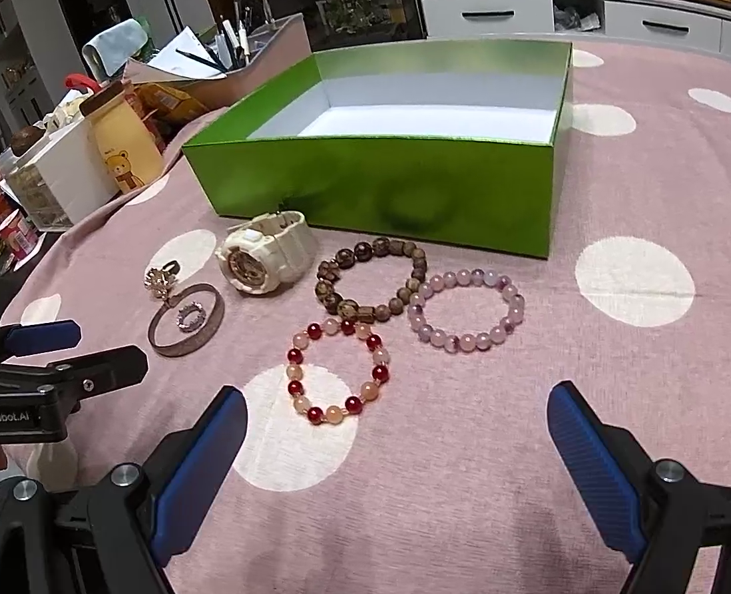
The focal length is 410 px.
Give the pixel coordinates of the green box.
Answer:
[405, 156]

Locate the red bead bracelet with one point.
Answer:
(338, 369)

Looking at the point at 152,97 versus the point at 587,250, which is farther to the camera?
the point at 152,97

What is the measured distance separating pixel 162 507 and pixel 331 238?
229 mm

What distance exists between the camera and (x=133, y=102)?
0.46 meters

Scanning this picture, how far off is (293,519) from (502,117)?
35.5 centimetres

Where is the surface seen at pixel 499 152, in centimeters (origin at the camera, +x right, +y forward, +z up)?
(6.3, 18.0, 6.9)

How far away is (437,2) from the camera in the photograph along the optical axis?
1.48 m

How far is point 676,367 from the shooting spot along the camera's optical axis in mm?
152

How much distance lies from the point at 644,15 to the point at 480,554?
79.73 inches

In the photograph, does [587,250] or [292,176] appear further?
[292,176]

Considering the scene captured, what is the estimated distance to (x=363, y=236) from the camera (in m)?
0.27

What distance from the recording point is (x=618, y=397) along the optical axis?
0.15 metres

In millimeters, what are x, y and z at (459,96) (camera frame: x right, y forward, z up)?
(90, 363, 197)

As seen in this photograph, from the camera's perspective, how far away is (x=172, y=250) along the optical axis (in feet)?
1.08

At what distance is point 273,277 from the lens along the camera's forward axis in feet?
0.80

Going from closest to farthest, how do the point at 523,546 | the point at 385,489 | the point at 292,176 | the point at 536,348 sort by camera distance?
the point at 523,546
the point at 385,489
the point at 536,348
the point at 292,176

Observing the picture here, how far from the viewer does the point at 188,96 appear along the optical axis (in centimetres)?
50.5

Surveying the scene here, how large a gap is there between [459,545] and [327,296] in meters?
0.15
